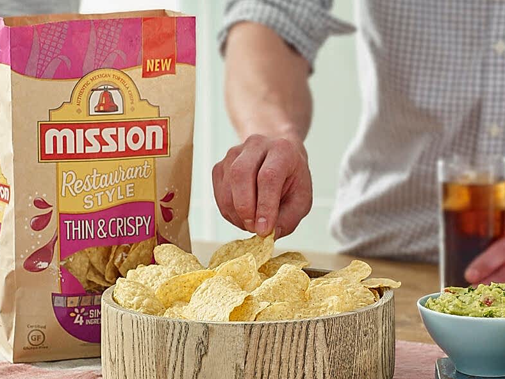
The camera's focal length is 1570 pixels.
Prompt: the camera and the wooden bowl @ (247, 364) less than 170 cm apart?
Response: yes

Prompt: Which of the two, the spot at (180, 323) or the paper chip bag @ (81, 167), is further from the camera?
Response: the paper chip bag @ (81, 167)

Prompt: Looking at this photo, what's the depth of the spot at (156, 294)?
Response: roughly 136 cm

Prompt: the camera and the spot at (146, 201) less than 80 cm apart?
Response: no

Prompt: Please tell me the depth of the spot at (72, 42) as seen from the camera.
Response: roughly 145 cm

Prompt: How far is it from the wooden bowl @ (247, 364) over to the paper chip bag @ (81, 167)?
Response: roughly 31 cm

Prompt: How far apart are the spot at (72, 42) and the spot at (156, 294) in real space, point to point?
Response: roughly 26 cm

